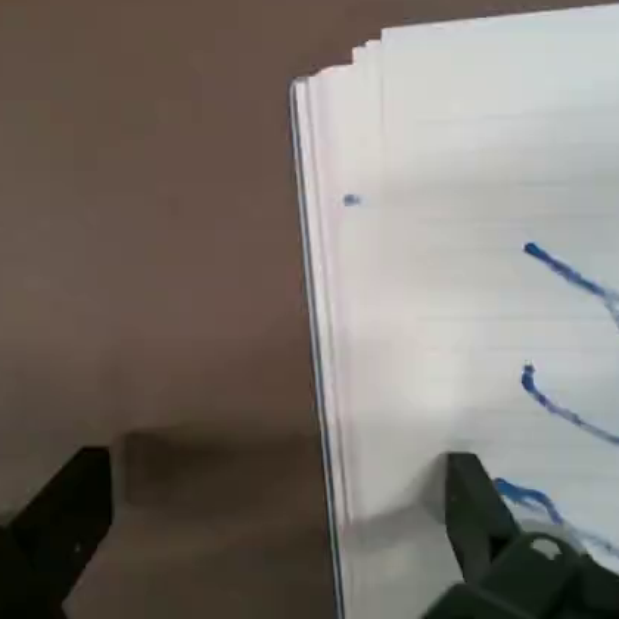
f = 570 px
State the distance between the gripper fingertips and the notebook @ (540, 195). Measure in mm. Return JSON. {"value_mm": 96}
